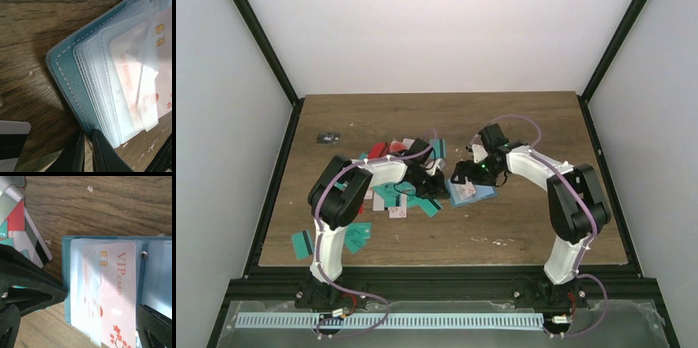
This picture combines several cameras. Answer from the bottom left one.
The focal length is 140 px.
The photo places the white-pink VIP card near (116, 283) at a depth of 11.1 cm.
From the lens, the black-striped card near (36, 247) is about 17.7 cm away.
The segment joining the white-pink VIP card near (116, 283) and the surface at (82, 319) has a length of 5.8 cm.
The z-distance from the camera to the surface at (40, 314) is 19.6 cm.
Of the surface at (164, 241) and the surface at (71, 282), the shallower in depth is the surface at (164, 241).
